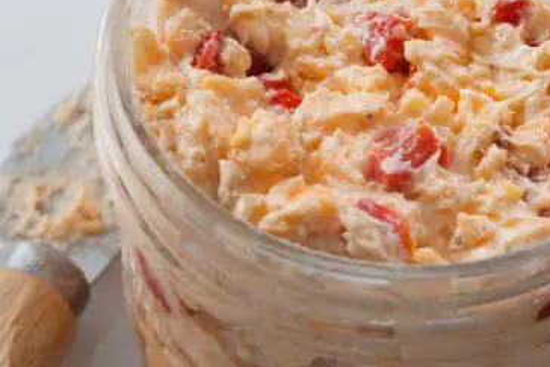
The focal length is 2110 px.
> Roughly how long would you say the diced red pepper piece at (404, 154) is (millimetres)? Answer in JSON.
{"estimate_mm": 10}
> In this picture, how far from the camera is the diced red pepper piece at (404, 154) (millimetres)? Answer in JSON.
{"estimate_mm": 277}
